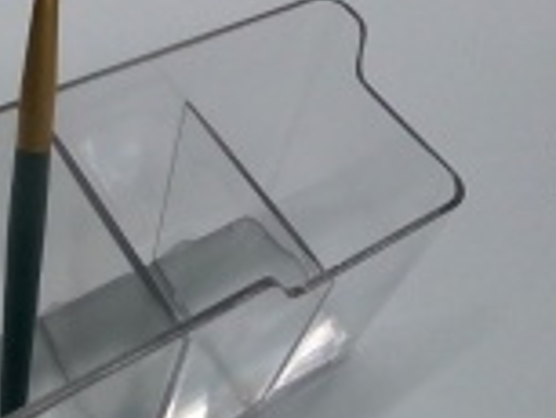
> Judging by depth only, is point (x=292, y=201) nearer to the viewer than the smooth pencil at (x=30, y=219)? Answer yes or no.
No
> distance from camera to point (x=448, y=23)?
Somewhere near 37.2 cm.
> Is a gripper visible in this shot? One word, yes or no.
No
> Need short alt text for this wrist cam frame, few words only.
Clear divided organizer on pale surface
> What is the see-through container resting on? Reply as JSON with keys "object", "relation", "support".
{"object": "clear container", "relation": "on", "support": "pale grey surface"}
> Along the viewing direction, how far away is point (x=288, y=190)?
About 24.7 cm.
